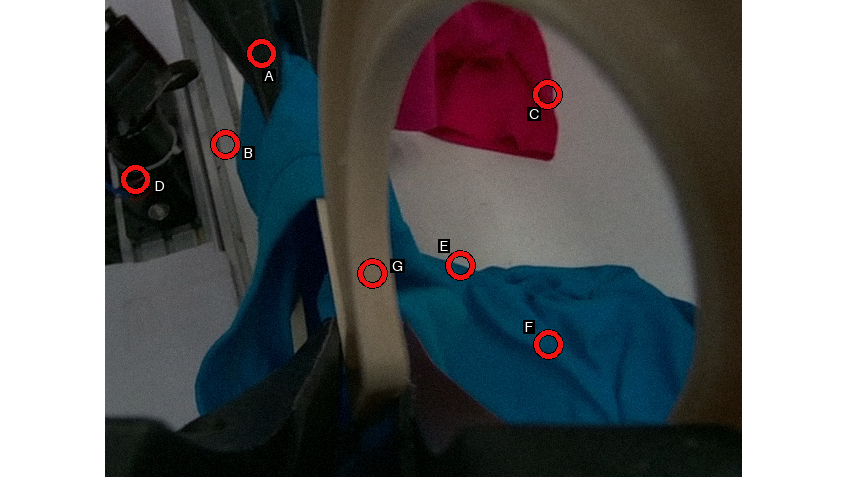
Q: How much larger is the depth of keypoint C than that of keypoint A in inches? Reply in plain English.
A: 15.6 in, approximately.
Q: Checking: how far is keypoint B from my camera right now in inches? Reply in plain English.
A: Maybe 21.4 in.
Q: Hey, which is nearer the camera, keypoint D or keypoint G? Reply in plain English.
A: Keypoint G is closest.
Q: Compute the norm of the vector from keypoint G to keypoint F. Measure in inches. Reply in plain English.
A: They're about 12.5 in apart.
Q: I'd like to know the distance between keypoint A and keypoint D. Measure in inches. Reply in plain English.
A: Approximately 15.5 in.
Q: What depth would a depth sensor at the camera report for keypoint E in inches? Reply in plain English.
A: Looks like 17.6 in.
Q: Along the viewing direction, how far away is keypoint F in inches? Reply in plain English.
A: The depth is 16.1 in.
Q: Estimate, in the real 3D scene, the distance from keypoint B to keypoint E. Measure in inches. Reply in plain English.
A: Best guess: 11.3 in.
